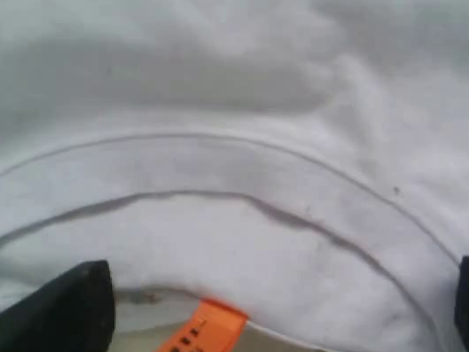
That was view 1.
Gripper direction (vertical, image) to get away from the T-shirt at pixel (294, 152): down.
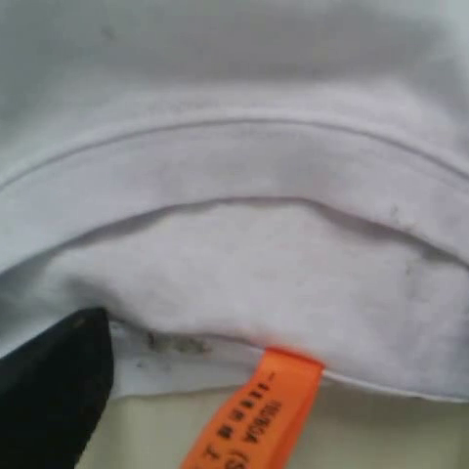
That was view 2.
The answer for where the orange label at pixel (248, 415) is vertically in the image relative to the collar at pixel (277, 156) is down.
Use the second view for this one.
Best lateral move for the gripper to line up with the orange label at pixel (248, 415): left.
